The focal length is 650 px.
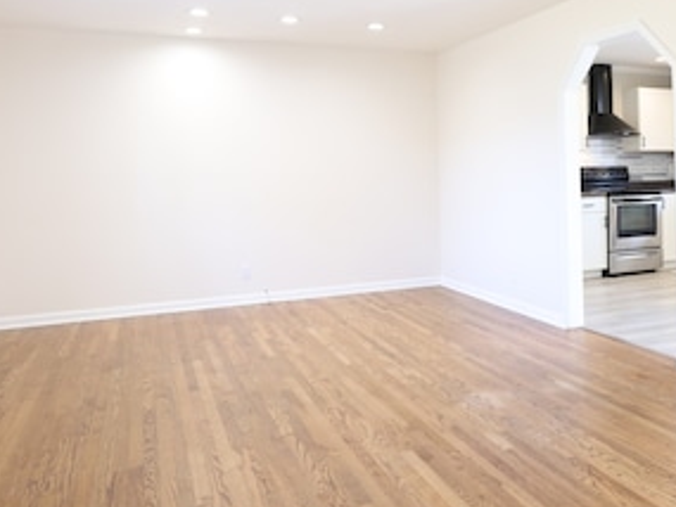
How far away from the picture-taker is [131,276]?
630 cm

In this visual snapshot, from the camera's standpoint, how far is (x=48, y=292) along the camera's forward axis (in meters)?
6.15

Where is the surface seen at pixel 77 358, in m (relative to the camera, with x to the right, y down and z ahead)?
(-1.65, 0.65, 4.94)

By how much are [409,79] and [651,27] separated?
3305mm

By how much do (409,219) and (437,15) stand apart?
2.44 meters

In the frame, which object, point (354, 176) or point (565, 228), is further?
point (354, 176)

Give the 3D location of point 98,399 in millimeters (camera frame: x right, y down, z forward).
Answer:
(-1223, 749, 4019)

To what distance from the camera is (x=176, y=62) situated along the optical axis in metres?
6.16

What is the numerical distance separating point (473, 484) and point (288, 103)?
462 centimetres

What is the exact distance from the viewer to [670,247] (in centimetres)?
713

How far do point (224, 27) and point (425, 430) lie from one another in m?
3.98

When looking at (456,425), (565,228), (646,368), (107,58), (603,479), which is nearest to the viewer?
(603,479)

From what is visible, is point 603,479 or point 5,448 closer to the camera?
point 603,479

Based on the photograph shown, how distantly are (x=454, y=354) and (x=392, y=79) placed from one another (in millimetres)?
3383

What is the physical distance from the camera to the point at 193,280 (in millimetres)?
6448

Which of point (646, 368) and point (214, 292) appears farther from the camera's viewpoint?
point (214, 292)

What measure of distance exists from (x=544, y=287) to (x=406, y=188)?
2189 mm

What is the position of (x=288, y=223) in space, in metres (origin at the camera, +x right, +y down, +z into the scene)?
(-0.42, -0.32, 6.58)

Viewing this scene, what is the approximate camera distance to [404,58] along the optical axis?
6.65 meters

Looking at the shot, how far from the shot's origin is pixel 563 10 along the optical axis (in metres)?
4.49

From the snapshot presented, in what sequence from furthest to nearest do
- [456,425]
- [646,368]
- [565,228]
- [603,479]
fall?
1. [565,228]
2. [646,368]
3. [456,425]
4. [603,479]

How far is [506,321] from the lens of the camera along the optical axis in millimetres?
5181

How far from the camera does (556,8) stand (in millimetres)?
4578
